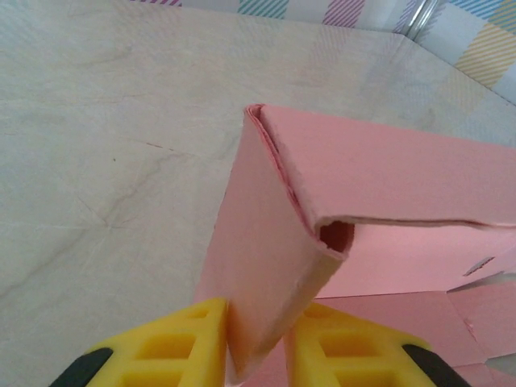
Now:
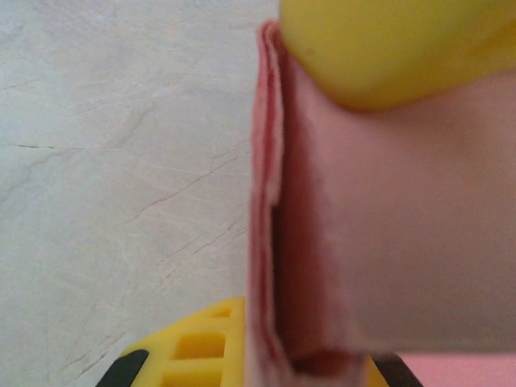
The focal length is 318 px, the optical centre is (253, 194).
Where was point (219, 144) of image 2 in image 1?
hidden
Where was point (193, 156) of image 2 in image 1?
hidden
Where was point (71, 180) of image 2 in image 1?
[190, 177]
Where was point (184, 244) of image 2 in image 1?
hidden
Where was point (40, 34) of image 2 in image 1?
[146, 56]
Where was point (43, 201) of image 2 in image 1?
[173, 188]
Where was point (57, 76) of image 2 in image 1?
[165, 94]
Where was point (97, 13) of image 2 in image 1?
[186, 48]
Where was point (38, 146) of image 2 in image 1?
[161, 146]
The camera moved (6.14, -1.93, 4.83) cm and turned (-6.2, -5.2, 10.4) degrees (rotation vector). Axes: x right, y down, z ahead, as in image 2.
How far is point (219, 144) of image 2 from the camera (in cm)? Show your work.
Match in image 1: hidden, so can't triangulate
Depth by eye ~ 17.2 cm
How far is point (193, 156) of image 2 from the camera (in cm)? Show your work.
Match in image 1: hidden, so can't triangulate
Depth by eye ~ 16.4 cm
